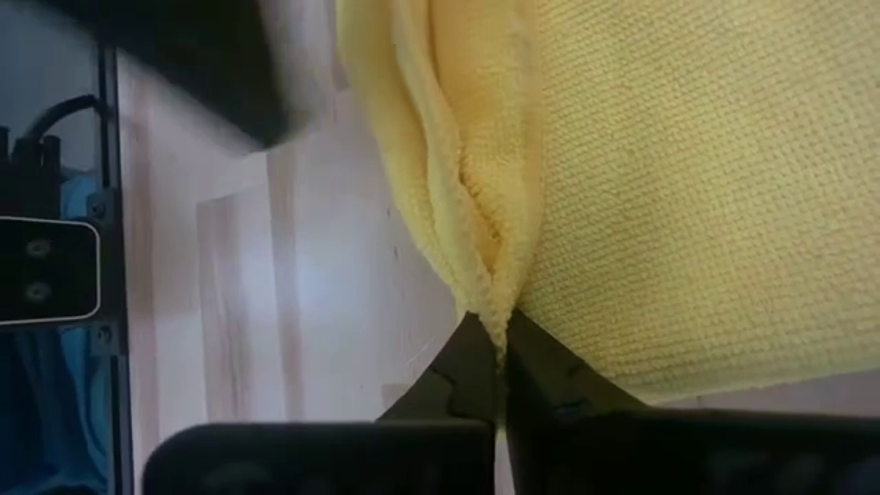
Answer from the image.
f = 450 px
the yellow towel at (685, 109) left-right relation to gripper: right
tool tip to the yellow towel at (685, 109) along axis: 1 cm
